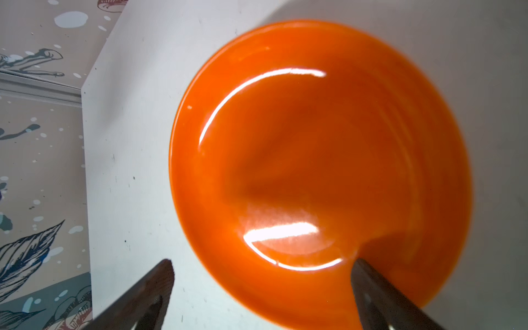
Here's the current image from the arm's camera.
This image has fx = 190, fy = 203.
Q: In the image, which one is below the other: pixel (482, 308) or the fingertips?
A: pixel (482, 308)
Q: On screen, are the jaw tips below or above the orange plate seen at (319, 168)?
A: below
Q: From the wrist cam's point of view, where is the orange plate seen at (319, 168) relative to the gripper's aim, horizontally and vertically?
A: right by 32 millimetres / up by 39 millimetres
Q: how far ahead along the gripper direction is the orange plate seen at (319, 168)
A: about 27 millimetres
